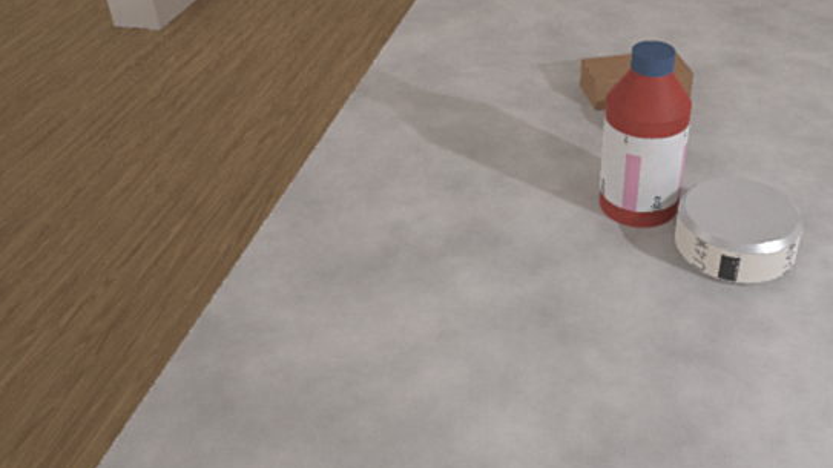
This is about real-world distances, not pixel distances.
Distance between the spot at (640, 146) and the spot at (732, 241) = 9.0 centimetres
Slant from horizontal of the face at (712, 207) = 0°
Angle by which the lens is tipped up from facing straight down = 51°
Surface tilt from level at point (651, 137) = 90°
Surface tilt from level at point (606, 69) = 0°
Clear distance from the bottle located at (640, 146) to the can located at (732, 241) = 0.9 centimetres
